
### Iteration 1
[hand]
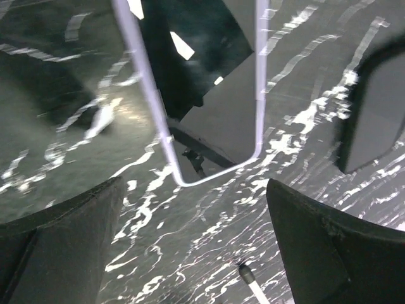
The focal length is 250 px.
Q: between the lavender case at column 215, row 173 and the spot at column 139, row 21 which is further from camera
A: The lavender case at column 215, row 173.

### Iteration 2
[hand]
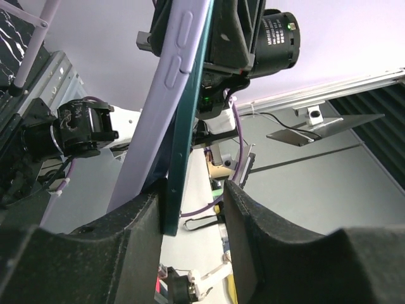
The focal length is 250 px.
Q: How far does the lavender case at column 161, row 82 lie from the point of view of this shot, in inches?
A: Around 3.5 inches.
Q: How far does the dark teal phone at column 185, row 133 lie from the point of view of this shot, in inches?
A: Around 4.1 inches.
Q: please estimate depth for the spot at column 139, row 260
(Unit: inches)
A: Around 3.0 inches.
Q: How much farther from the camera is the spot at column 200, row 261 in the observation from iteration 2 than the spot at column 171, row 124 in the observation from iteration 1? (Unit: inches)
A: 78.8 inches.
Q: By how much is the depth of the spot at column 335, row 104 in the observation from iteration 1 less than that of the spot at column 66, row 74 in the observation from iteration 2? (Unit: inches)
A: 14.7 inches.

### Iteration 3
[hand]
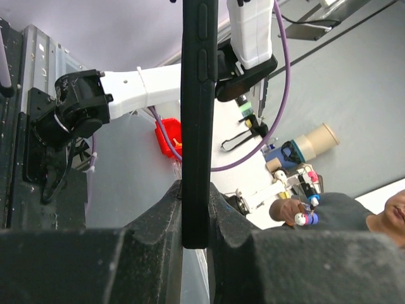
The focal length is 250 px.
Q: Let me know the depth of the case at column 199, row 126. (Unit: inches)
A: Around 3.9 inches.
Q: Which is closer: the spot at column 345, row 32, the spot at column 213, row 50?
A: The spot at column 213, row 50.
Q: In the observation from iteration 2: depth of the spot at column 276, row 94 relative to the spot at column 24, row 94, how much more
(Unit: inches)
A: Around 12.1 inches.

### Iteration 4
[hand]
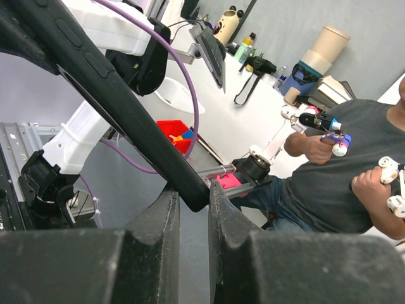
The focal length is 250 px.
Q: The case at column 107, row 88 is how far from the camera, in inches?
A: Around 3.9 inches.
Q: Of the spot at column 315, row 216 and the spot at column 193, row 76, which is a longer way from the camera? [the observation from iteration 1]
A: The spot at column 193, row 76.
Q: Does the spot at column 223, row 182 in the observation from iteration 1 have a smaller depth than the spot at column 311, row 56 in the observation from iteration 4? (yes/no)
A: Yes.

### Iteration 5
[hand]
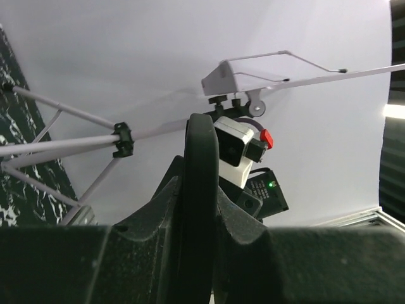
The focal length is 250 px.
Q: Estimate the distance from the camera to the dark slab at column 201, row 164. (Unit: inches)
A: Around 3.9 inches.
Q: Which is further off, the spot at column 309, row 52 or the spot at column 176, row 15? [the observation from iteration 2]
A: The spot at column 309, row 52.
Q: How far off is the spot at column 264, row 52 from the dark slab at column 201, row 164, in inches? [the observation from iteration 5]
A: Around 25.6 inches.
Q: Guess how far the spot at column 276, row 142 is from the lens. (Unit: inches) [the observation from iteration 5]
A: Around 29.2 inches.
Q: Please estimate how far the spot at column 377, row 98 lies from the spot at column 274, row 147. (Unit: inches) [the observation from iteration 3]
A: Around 42.3 inches.
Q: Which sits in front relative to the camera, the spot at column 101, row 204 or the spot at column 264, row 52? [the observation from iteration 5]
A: The spot at column 264, row 52.
